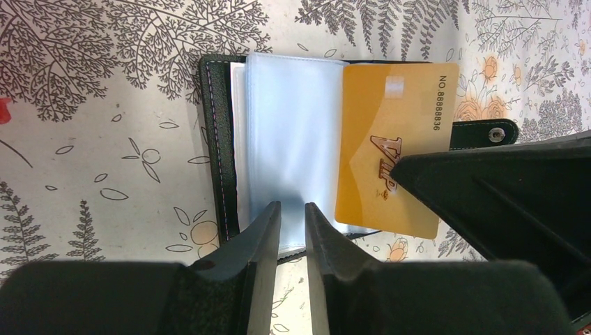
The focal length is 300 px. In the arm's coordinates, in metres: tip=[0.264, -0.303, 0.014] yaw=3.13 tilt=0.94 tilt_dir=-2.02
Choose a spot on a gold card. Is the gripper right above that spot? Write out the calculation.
Gold card: at (398, 95)
Going straight down, the gripper lands at: (288, 207)
Offset right in the picture: about 0.043 m
Offset up in the picture: about 0.056 m
Picture right, in the arm's axes = (cos(yaw), sin(yaw)) = (cos(3.13), sin(3.13)) = (-1.000, 0.012)
Picture up, in the arm's axes = (-sin(yaw), cos(yaw)) = (-0.012, -1.000)
Move = offset right * picture right + offset up * picture up = 0.043 * (-1.000, 0.012) + 0.056 * (-0.012, -1.000) = (-0.044, -0.055) m
Target = tip + move = (0.264, -0.303) + (-0.044, -0.055) = (0.220, -0.358) m
Distance to move = sqrt((-0.044)^2 + (-0.055)^2) = 0.070 m
Lined up (within 0.02 m)? 0.070 >= 0.02, so no
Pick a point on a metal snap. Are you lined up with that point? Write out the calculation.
Metal snap: at (497, 132)
Going straight down, the gripper lands at: (288, 207)
Offset right in the picture: about 0.138 m
Offset up in the picture: about 0.041 m
Picture right, in the arm's axes = (cos(yaw), sin(yaw)) = (cos(3.13), sin(3.13)) = (-1.000, 0.012)
Picture up, in the arm's axes = (-sin(yaw), cos(yaw)) = (-0.012, -1.000)
Move = offset right * picture right + offset up * picture up = 0.138 * (-1.000, 0.012) + 0.041 * (-0.012, -1.000) = (-0.138, -0.039) m
Target = tip + move = (0.264, -0.303) + (-0.138, -0.039) = (0.126, -0.342) m
Distance to move = sqrt((-0.138)^2 + (-0.039)^2) = 0.143 m
Lined up (within 0.02 m)? 0.143 >= 0.02, so no
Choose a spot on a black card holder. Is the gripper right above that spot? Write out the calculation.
Black card holder: at (472, 132)
Going straight down, the gripper lands at: (288, 207)
Offset right in the picture: about 0.126 m
Offset up in the picture: about 0.041 m
Picture right, in the arm's axes = (cos(yaw), sin(yaw)) = (cos(3.13), sin(3.13)) = (-1.000, 0.012)
Picture up, in the arm's axes = (-sin(yaw), cos(yaw)) = (-0.012, -1.000)
Move = offset right * picture right + offset up * picture up = 0.126 * (-1.000, 0.012) + 0.041 * (-0.012, -1.000) = (-0.126, -0.039) m
Target = tip + move = (0.264, -0.303) + (-0.126, -0.039) = (0.138, -0.342) m
Distance to move = sqrt((-0.126)^2 + (-0.039)^2) = 0.132 m
Lined up (within 0.02 m)? 0.132 >= 0.02, so no
